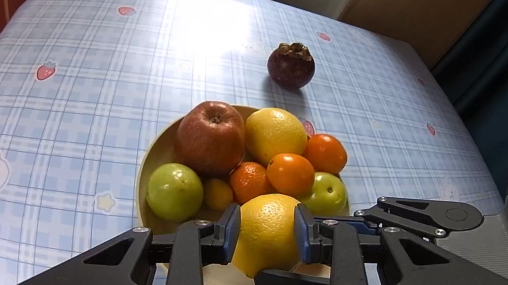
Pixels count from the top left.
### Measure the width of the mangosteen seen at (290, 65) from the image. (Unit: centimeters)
5.5

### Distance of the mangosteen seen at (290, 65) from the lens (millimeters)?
313

